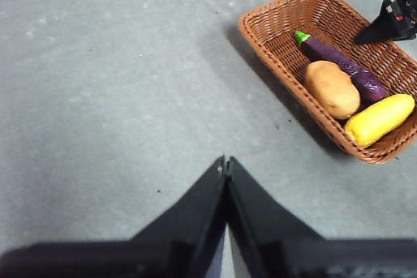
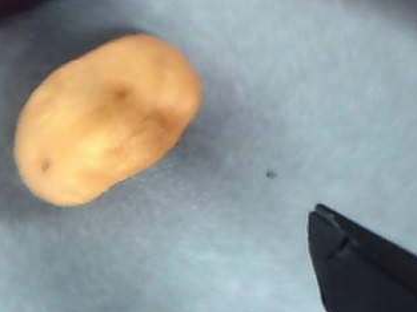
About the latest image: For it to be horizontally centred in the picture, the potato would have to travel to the right.
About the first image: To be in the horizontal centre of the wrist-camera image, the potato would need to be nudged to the left.
